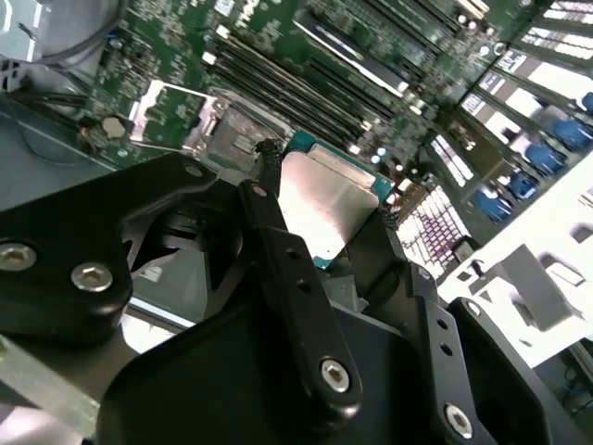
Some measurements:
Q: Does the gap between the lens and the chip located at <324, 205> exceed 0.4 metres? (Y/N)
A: N
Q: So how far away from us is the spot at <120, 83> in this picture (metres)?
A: 0.327
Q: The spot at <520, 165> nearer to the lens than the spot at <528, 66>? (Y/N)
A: Y
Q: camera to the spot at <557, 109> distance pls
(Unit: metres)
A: 0.229
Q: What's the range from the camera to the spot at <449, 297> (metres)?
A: 0.248
